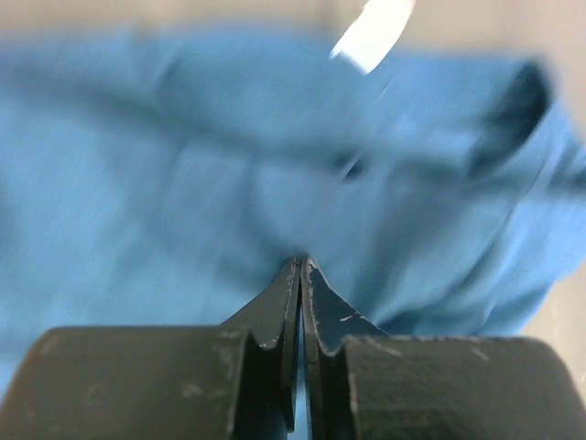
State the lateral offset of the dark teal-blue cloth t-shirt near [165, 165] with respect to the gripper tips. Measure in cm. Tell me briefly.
Approximately 5.0 cm to the left.
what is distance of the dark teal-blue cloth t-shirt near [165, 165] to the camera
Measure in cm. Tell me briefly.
13.1 cm from the camera.
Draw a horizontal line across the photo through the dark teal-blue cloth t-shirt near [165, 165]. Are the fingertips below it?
Yes.
